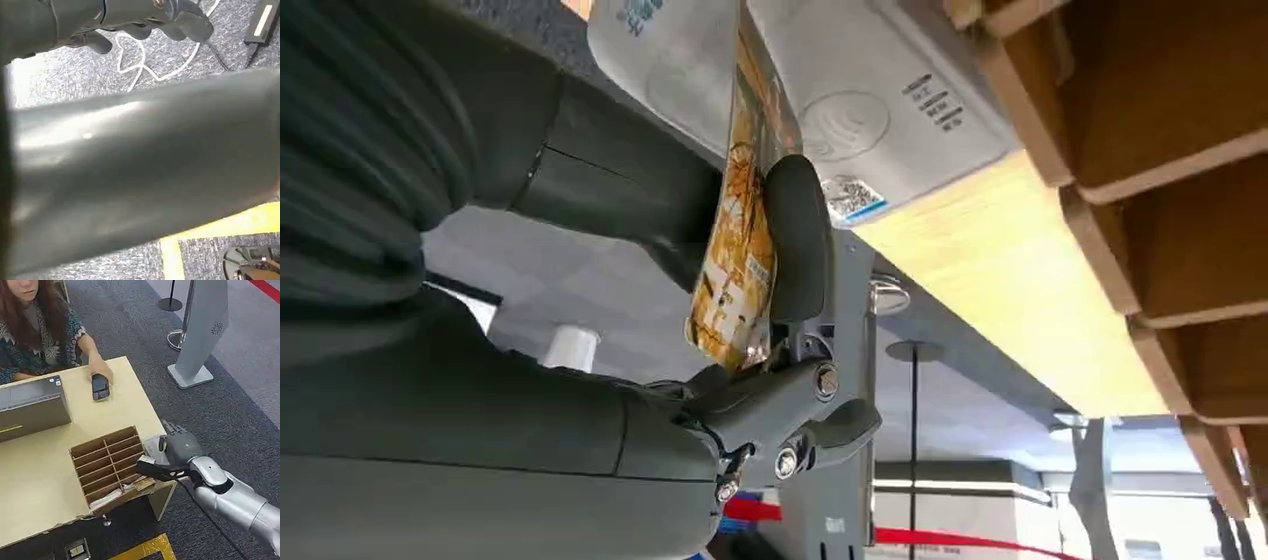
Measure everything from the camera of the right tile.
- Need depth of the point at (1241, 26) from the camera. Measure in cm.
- about 6.4cm
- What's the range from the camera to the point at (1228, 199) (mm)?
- about 79mm
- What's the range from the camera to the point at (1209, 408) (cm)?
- about 9.1cm
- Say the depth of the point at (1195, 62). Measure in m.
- about 0.066m
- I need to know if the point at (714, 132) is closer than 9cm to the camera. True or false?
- false
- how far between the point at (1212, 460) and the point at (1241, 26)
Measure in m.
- about 0.084m
